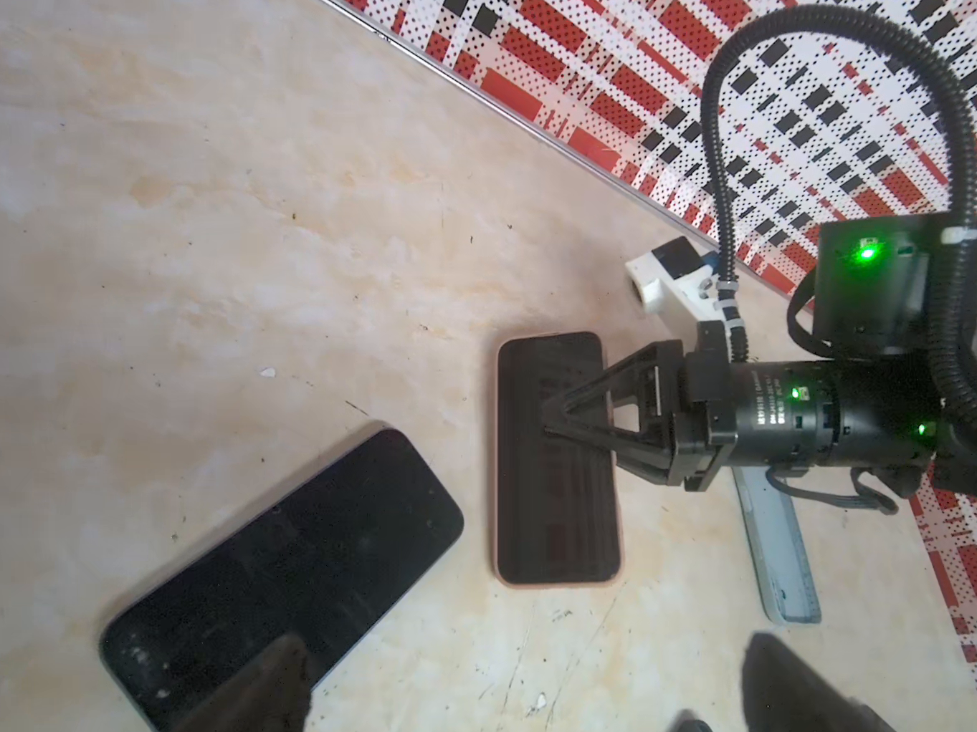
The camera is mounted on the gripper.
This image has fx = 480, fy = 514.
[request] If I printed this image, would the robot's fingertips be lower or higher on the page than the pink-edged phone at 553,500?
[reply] The robot's fingertips are lower in the image.
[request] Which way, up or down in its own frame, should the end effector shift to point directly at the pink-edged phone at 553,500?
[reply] The gripper should go down.
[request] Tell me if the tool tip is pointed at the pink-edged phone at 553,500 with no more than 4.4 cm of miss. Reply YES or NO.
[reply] NO
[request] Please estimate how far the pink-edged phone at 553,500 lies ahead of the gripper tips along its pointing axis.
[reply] I'd say 7.0 in.
